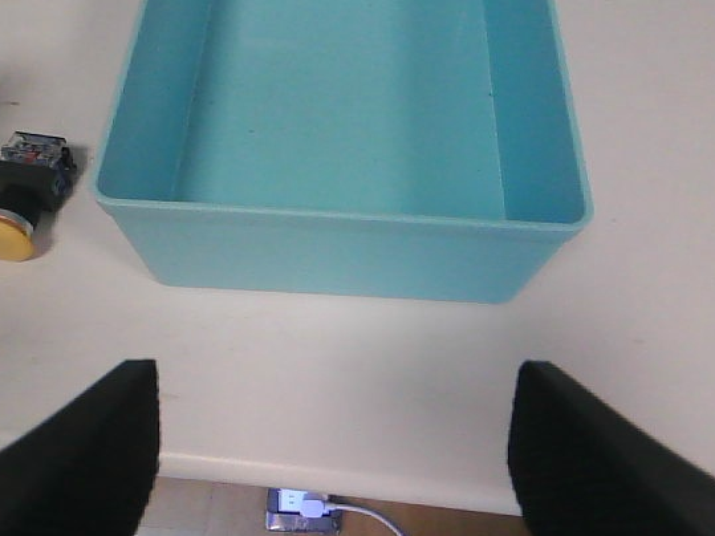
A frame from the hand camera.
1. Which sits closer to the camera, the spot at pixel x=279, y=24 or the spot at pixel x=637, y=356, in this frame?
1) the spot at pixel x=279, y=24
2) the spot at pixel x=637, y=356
2) the spot at pixel x=637, y=356
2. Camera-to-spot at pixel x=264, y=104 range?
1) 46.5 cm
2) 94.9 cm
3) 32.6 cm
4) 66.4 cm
1) 46.5 cm
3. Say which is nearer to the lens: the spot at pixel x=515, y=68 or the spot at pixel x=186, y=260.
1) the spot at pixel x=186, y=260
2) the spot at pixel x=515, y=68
1) the spot at pixel x=186, y=260
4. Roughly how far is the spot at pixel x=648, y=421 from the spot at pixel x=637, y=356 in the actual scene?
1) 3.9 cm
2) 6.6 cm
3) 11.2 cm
1) 3.9 cm
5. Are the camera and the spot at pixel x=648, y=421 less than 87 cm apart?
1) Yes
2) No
1) Yes
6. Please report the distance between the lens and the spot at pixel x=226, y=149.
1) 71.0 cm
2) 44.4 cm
2) 44.4 cm
